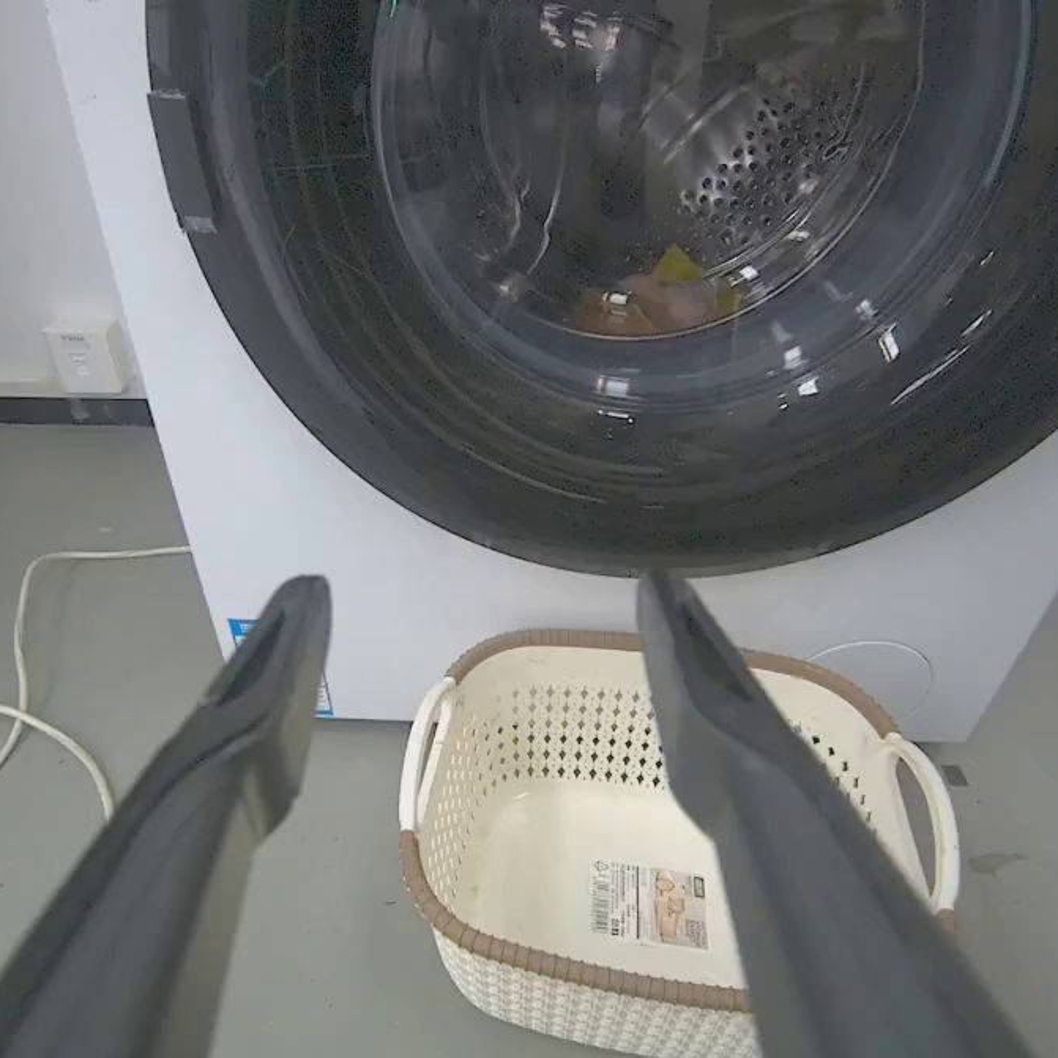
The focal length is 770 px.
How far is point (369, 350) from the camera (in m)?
0.42
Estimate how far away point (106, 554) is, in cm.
90.4
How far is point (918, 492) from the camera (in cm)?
43.5
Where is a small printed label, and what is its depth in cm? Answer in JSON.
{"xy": [644, 896], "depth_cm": 56.3}
